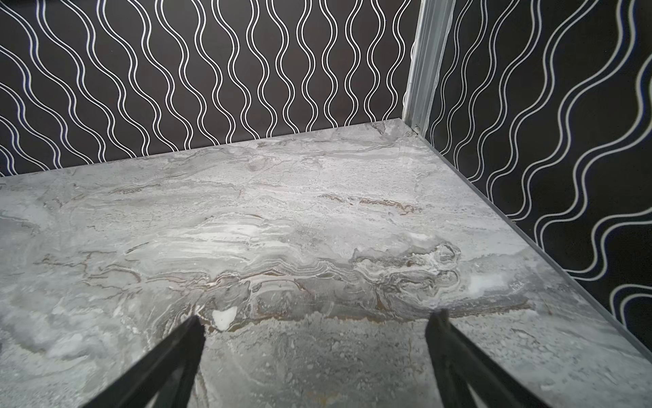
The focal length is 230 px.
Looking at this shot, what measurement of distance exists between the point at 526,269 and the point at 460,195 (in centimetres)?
9.7

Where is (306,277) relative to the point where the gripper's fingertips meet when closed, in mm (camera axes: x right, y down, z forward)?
(-7, 20, 121)

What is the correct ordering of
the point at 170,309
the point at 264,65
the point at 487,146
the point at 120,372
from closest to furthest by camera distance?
the point at 120,372 < the point at 170,309 < the point at 487,146 < the point at 264,65

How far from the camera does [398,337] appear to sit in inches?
6.82

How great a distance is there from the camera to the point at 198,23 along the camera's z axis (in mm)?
353

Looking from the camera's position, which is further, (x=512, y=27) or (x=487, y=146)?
(x=487, y=146)

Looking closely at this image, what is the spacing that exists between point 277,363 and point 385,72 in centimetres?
45.3

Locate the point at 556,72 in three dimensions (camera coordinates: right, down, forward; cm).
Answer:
(24.2, -11.7, 22.8)

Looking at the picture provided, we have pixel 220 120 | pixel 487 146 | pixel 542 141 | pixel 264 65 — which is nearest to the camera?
pixel 542 141

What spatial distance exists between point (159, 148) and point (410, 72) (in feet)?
1.664

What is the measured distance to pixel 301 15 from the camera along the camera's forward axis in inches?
14.28

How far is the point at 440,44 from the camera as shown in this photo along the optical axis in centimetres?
38.4

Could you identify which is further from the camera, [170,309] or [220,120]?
[220,120]

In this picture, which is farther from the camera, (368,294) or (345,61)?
(345,61)

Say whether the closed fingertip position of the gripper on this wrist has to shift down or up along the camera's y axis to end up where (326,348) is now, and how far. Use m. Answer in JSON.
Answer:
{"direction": "down", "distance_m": 0.055}

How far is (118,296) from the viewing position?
215 millimetres

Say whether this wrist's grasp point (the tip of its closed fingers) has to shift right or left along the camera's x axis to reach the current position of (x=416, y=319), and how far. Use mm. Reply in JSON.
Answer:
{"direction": "right", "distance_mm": 82}

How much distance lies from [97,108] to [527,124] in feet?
2.119

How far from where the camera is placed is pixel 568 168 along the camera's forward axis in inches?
8.98

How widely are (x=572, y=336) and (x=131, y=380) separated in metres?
0.263

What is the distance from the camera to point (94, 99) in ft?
1.286

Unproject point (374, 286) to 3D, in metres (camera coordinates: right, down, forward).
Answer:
(0.054, 0.074, 0.204)

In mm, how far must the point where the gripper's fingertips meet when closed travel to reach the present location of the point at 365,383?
97

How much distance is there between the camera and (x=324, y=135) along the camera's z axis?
42.1cm

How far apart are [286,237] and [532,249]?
0.242 metres

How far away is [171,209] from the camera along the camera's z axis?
302mm

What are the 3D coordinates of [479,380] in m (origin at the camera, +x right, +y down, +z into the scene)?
(0.048, 0.049, 0.066)
